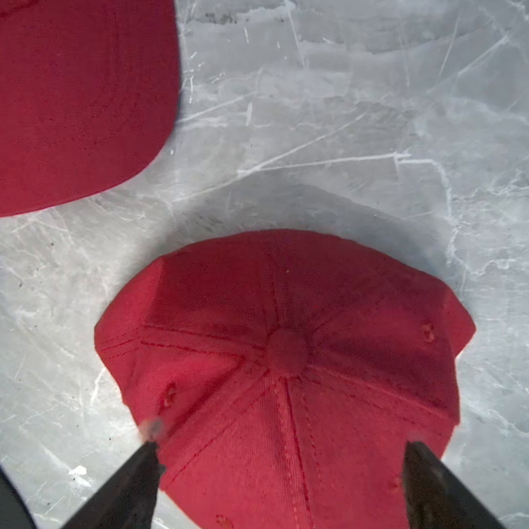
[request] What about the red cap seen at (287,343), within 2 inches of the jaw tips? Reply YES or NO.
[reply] YES
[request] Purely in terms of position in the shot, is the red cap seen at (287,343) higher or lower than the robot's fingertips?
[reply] higher
